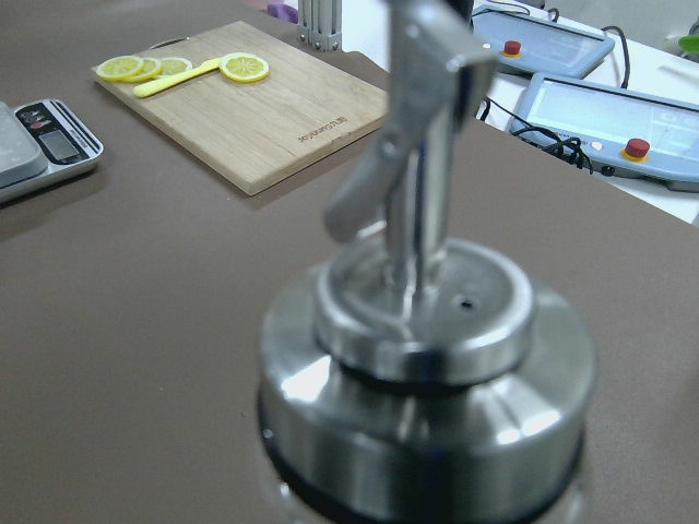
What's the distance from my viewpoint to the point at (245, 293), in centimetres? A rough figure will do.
41

